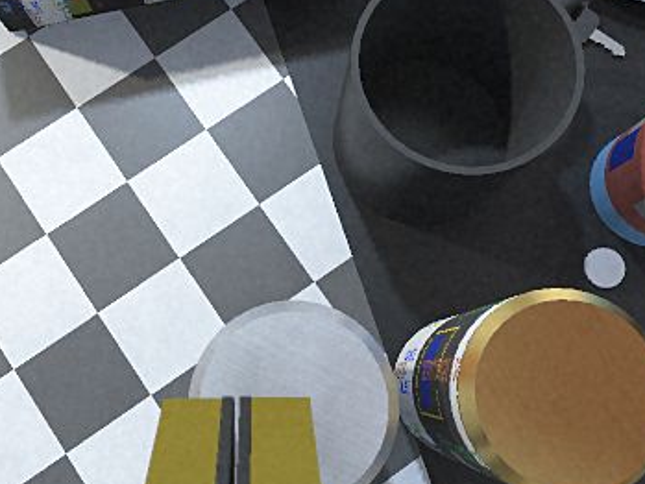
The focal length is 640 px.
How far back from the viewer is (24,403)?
30.3 centimetres

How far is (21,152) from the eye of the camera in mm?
328

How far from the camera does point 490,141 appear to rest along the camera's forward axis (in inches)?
13.47

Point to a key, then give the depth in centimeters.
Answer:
(596, 36), 35.9 centimeters

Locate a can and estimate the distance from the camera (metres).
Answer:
(316,370), 0.197 metres

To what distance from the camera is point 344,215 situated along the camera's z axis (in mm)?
333

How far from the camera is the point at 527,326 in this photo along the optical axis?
20.3 cm

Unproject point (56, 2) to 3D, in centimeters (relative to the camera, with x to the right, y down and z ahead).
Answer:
(-13.7, -12.2, 32.6)

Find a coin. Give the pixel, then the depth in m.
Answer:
(603, 268), 0.335 m

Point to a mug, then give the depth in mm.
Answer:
(455, 85), 347 mm

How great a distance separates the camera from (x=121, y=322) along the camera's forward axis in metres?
0.314

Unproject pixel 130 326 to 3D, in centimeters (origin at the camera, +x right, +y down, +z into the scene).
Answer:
(-9.7, 4.3, 31.4)

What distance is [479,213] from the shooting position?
0.338 m

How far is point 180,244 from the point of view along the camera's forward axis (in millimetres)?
325
